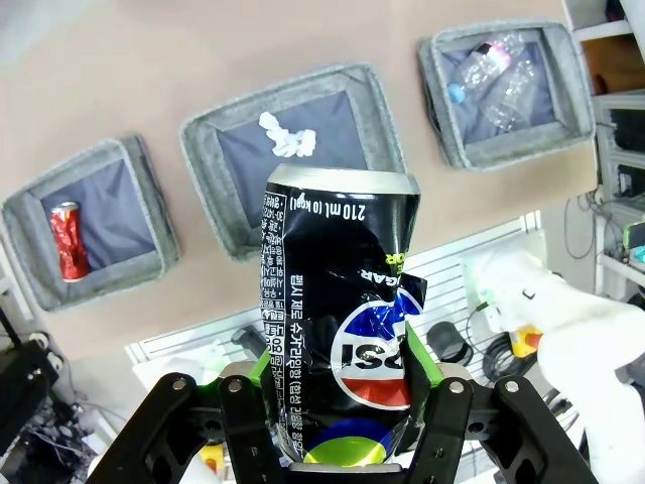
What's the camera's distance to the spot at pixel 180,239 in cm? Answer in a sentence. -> The spot at pixel 180,239 appears at a camera distance of 57.3 cm.
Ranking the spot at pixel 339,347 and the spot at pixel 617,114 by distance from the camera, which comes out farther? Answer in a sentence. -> Comparing the spot at pixel 617,114 and the spot at pixel 339,347, the more distant object is the spot at pixel 617,114.
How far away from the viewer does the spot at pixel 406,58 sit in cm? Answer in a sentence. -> The estimated depth of the spot at pixel 406,58 from the camera is 52.1 cm.
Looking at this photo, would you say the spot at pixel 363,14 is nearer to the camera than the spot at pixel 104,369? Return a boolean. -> true
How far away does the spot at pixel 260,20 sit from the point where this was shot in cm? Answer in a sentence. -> In camera coordinates, the spot at pixel 260,20 has a depth of 48.0 cm.
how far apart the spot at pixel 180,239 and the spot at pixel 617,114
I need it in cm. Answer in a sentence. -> The segment joining the spot at pixel 180,239 and the spot at pixel 617,114 has a length of 191.0 cm.
